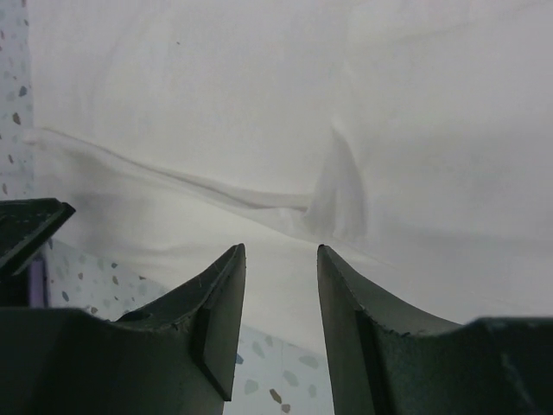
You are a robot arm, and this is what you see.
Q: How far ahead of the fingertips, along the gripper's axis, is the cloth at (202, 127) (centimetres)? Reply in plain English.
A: The forward offset of the cloth at (202, 127) from the gripper's fingertips along the gripper's pointing direction is 15.5 centimetres.
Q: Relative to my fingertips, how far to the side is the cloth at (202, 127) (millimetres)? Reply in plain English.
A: Lining my fingers up with the cloth at (202, 127) takes a sideways move of 67 millimetres to the left.
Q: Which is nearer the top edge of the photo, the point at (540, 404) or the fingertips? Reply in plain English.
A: The fingertips are closer to the top edge than the point at (540, 404).
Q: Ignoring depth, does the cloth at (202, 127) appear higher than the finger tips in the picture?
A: Yes.
